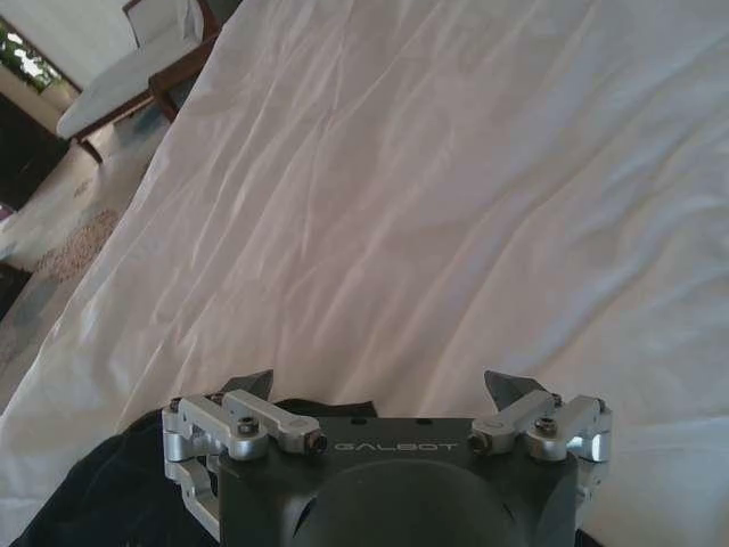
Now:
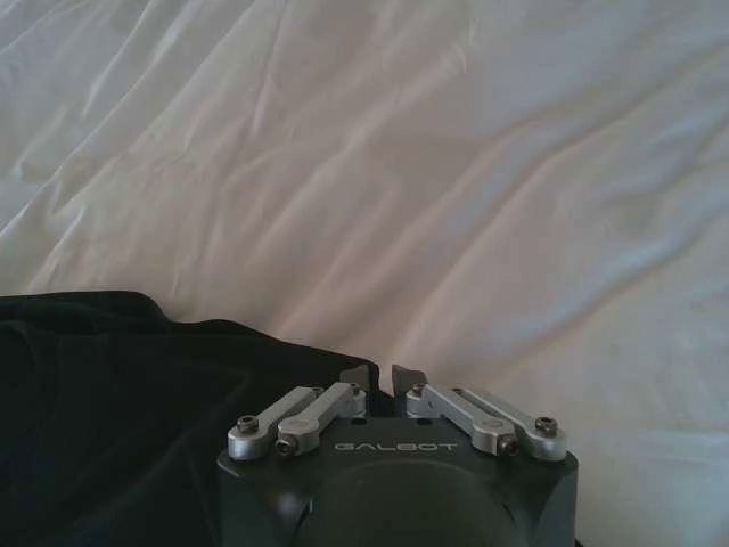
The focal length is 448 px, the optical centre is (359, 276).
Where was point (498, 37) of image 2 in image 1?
[472, 132]
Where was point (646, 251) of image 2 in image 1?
[616, 275]
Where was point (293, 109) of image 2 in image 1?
[329, 229]
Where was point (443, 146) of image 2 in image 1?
[440, 229]
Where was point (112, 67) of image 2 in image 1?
[206, 229]
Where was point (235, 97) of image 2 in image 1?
[288, 230]
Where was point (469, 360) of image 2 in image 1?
[480, 397]
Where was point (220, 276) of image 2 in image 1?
[290, 367]
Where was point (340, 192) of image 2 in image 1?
[367, 284]
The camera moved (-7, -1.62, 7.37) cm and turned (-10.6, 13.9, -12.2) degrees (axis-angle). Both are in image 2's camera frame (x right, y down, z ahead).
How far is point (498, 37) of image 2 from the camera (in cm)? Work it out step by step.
Match in image 1: (472, 132)
Lens distortion: small
With the camera's turn undone = (472, 132) rotated by (10.6, -13.9, 12.2) degrees = (403, 59)
Shift in x = 403 - 498 = -95 px
Pixels from centre = 403 - 359 = 44 px
Depth = (focal length * move right - pixels from centre * move ahead) / shift = (448 * (-7) - 44 * 7.37) / (-95) = (-3136 - 324.28) / (-95) = -3460.28 / (-95) = 36.4 cm
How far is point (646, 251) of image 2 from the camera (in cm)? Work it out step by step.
Match in image 1: (616, 275)
Lens distortion: small
With the camera's turn undone = (616, 275) rotated by (10.6, -13.9, 12.2) degrees = (492, 235)
Shift in x = 492 - 646 = -154 px
Pixels from centre = 492 - 359 = 133 px
Depth = (focal length * move right - pixels from centre * move ahead) / shift = (448 * (-7) - 133 * 7.37) / (-154) = (-3136 - 980.21) / (-154) = -4116.21 / (-154) = 26.7 cm
